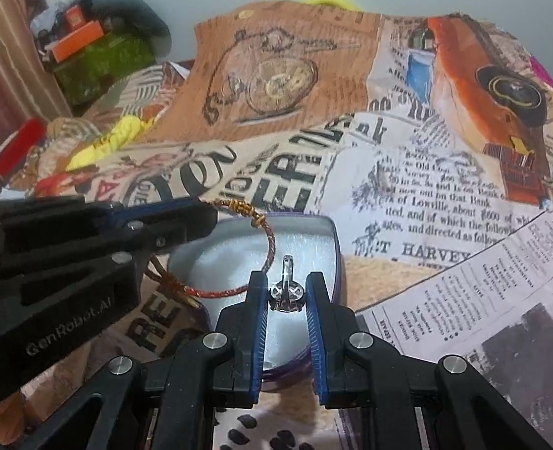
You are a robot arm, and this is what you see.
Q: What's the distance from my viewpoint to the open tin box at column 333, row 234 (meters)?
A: 0.173m.
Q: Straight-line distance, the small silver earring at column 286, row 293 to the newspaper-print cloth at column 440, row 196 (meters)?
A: 0.153m.
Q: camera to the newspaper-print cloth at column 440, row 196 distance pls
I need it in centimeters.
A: 20.6cm.
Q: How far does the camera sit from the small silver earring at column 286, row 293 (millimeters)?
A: 121mm.
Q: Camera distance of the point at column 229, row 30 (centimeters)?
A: 52.4cm.
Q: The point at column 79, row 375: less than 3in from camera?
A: No.
